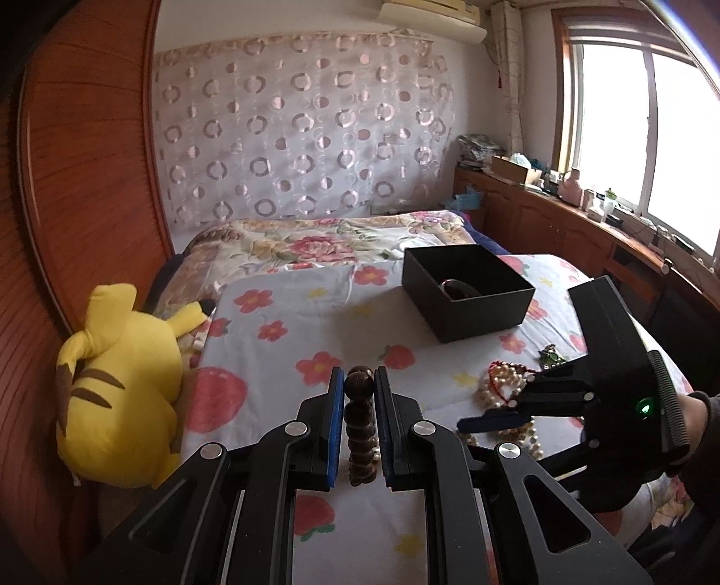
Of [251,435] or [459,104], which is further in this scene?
[459,104]

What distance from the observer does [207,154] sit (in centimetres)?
155.8

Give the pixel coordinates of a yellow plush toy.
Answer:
(122, 396)

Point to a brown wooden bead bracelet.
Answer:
(360,432)

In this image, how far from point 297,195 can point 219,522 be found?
2.149 meters

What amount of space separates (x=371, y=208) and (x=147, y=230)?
1.714 metres

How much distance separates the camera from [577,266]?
3.885ft

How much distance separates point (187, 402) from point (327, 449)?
549mm

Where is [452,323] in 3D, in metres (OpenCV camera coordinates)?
(0.098, 0.018, 0.280)

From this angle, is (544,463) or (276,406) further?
(276,406)

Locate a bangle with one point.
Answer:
[455,288]

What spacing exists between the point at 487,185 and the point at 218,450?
7.290 feet

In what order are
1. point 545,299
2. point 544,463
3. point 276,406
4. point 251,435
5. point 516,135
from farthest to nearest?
point 516,135, point 545,299, point 276,406, point 251,435, point 544,463

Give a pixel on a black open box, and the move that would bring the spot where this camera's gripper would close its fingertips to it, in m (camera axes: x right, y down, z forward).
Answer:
[468,311], offset (0.115, -0.030, 0.144)

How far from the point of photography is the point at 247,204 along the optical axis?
187.6cm

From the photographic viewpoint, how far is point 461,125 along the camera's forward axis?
1877 millimetres

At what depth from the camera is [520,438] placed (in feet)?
0.632

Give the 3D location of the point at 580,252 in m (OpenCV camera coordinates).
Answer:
(1.220, -0.296, 1.146)

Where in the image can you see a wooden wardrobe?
(81, 180)

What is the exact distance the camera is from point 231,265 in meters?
0.942

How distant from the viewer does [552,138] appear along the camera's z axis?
1.418 meters

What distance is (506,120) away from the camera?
165.8cm
